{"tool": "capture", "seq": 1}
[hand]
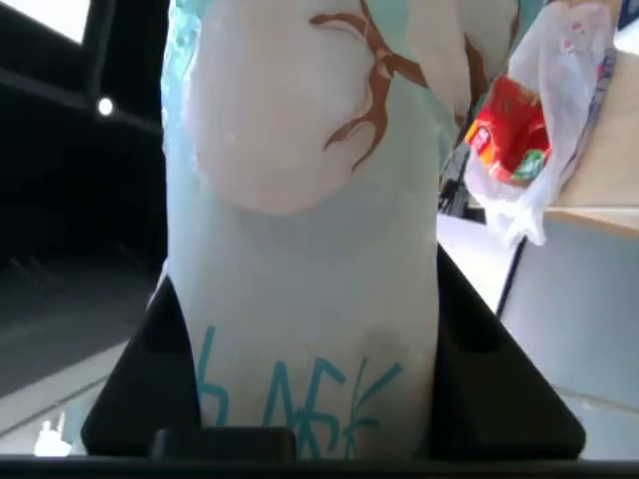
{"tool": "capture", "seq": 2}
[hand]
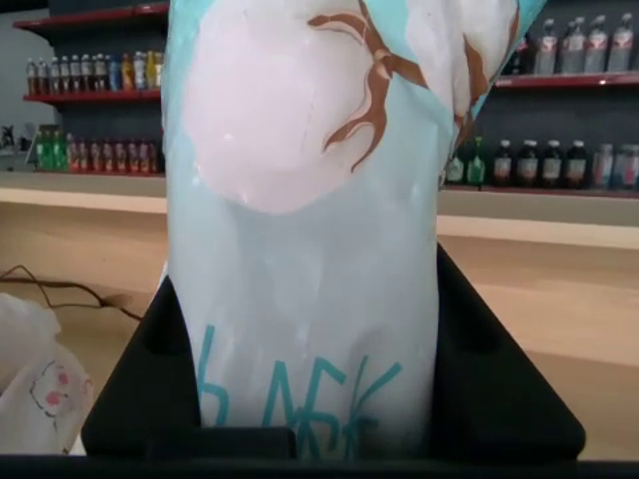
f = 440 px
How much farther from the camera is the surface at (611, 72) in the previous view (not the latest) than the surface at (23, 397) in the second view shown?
27 cm
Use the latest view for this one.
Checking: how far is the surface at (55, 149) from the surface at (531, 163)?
approximately 218 cm
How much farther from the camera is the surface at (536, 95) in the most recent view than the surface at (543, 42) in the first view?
125 cm
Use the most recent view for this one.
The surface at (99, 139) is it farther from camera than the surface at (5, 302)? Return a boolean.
true
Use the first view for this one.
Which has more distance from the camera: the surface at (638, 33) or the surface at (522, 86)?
the surface at (522, 86)
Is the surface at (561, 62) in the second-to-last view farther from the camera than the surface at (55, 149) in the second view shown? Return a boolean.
false
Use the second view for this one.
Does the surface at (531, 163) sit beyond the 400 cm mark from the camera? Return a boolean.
false
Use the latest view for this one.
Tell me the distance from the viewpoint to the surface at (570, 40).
approximately 162 cm
